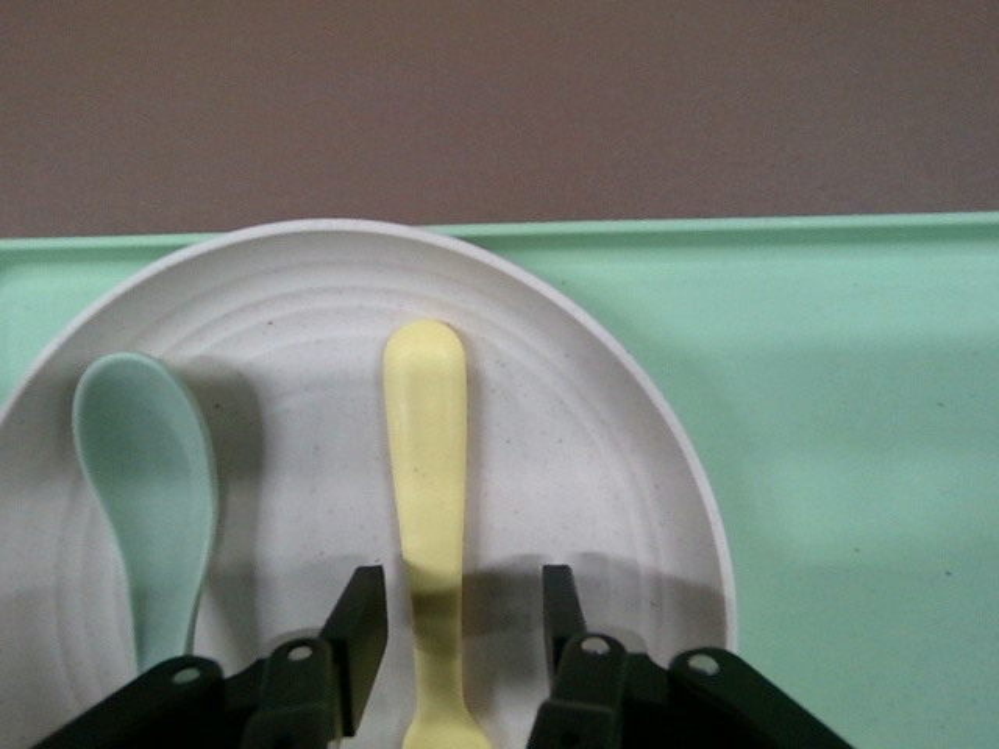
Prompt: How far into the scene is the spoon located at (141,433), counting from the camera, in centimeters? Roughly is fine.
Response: 16 cm

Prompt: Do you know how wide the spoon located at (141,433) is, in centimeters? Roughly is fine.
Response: 3 cm

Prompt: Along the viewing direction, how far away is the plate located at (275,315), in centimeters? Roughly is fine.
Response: 17 cm

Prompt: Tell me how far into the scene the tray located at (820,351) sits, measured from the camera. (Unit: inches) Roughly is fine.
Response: 7 in

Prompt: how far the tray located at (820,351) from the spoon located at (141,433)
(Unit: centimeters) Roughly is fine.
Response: 19 cm

